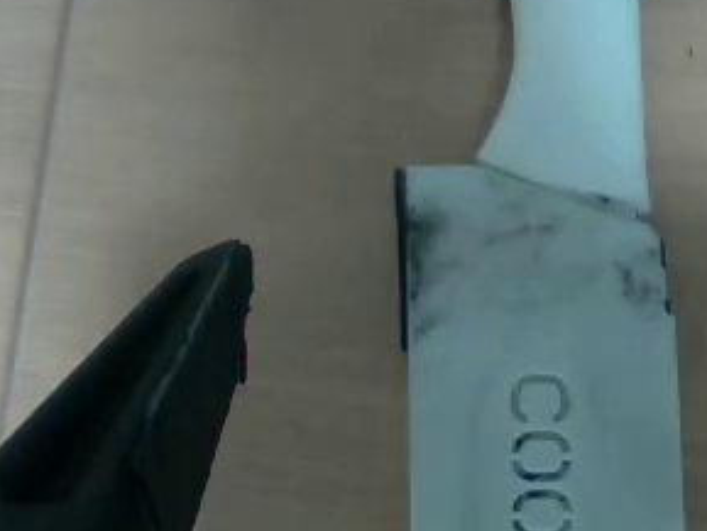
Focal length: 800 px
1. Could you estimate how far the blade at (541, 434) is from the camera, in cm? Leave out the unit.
12.2
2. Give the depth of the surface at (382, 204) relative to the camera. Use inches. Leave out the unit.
6.0
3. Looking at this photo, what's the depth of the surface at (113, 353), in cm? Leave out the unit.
9.7
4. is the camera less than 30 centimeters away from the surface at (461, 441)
yes
